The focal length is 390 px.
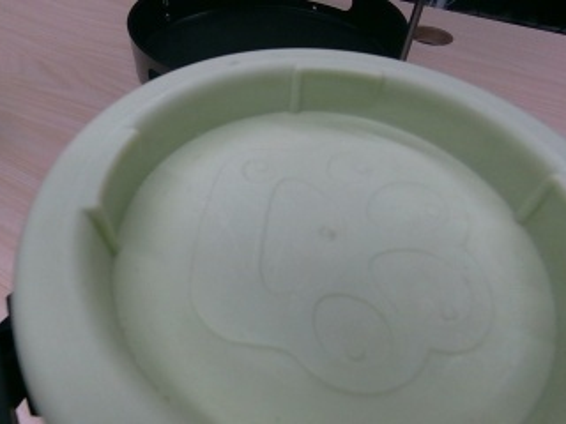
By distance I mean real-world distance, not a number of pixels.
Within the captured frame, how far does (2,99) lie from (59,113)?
0.187ft

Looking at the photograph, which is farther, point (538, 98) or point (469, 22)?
point (469, 22)

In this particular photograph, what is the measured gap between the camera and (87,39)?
0.383m

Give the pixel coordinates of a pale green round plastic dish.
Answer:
(329, 257)

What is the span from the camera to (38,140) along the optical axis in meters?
0.276

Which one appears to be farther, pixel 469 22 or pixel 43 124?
pixel 469 22

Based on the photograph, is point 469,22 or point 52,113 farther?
point 469,22

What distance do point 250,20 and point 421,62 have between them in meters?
0.190

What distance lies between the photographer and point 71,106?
1.003 feet

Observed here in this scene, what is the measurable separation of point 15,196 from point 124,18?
0.907 feet

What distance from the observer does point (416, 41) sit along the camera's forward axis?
0.423 meters

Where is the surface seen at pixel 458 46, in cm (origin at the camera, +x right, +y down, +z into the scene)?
(18.7, -17.6, 41.8)

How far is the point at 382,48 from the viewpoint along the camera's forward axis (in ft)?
1.300

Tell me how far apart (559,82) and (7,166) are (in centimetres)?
48.0

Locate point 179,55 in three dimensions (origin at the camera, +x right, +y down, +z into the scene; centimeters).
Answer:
(-10.1, -15.2, 36.7)

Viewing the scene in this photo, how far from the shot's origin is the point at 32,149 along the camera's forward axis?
269 millimetres

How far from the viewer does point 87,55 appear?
14.23 inches

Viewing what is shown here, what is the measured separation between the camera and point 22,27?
39.5 centimetres
